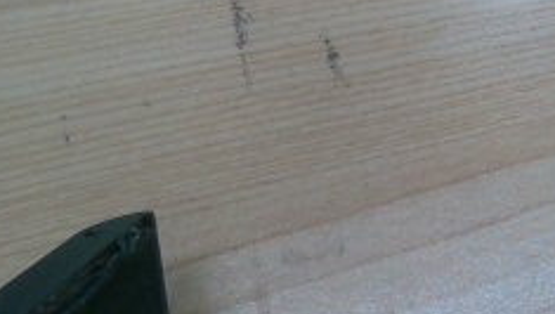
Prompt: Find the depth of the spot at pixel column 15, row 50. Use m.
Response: Roughly 0.143 meters.

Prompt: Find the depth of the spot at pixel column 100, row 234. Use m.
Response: Roughly 0.080 meters.

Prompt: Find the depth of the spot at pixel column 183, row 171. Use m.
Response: Roughly 0.117 meters.

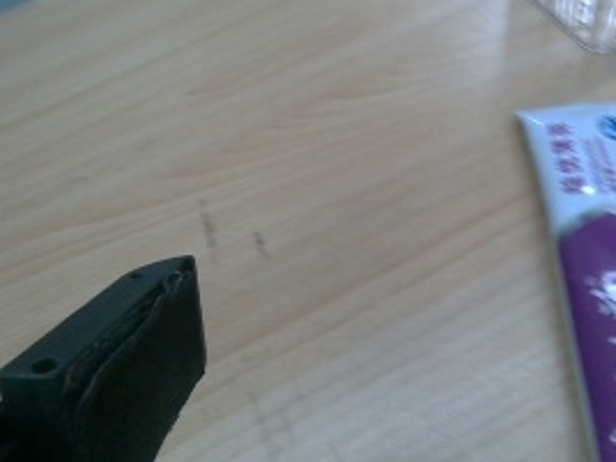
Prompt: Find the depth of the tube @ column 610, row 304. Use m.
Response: Roughly 0.143 meters.

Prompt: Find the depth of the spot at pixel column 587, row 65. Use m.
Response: Roughly 0.223 meters.

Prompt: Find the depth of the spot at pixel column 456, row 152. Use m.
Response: Roughly 0.219 meters.

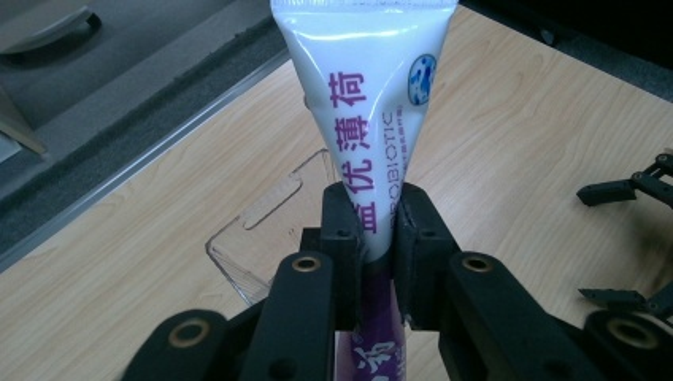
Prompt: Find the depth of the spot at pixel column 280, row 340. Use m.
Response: Roughly 0.053 meters.

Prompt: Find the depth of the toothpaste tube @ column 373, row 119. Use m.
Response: Roughly 0.080 meters.

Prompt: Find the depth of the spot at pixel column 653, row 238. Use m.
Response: Roughly 0.315 meters.

